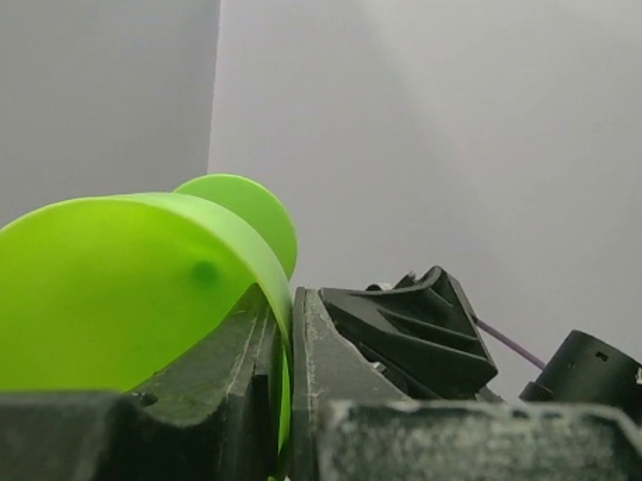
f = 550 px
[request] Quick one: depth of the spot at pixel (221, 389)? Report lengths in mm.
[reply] 78 mm
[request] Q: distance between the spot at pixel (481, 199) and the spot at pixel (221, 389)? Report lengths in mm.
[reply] 787 mm
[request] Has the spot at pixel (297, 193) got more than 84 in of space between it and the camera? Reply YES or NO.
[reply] NO
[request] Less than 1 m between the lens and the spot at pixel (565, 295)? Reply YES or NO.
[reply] YES
